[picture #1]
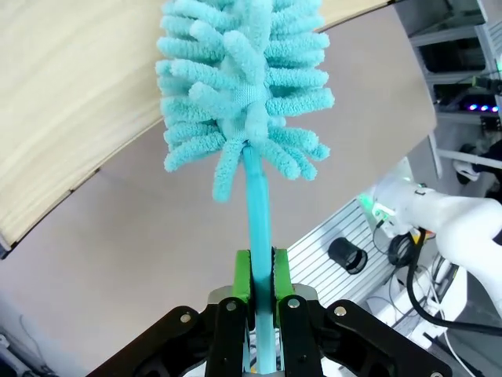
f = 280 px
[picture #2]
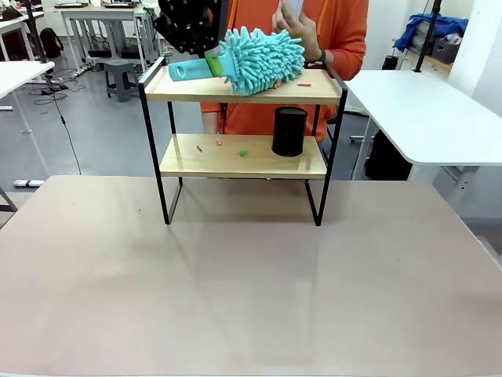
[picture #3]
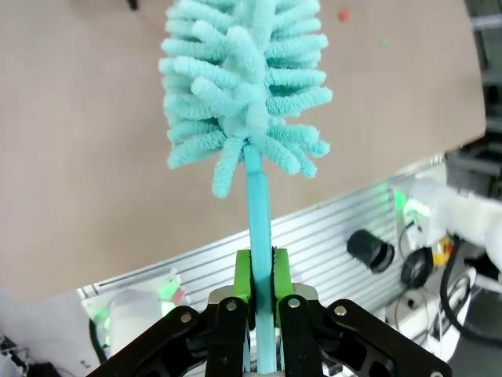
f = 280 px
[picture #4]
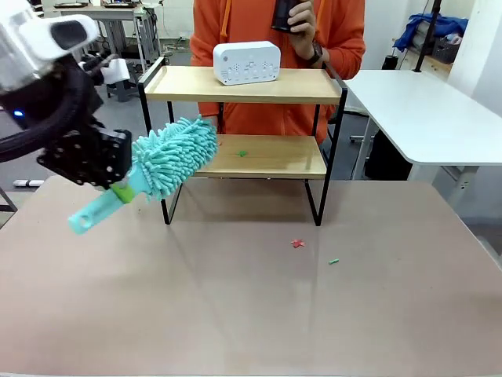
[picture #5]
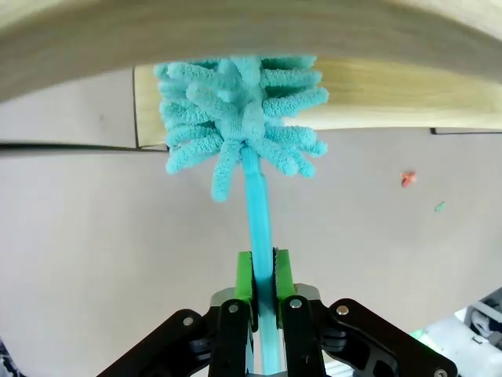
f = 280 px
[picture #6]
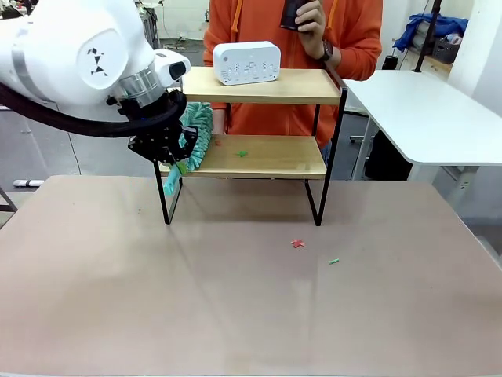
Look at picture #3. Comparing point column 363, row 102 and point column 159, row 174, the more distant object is point column 363, row 102.
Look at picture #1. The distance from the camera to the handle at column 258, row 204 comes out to 5 in.
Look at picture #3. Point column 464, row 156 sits 61 in from the camera.
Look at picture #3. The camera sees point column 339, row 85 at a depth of 18 in.
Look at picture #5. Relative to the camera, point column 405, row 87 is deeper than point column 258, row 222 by 3 in.
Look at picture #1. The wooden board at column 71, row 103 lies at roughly 17 in from the camera.
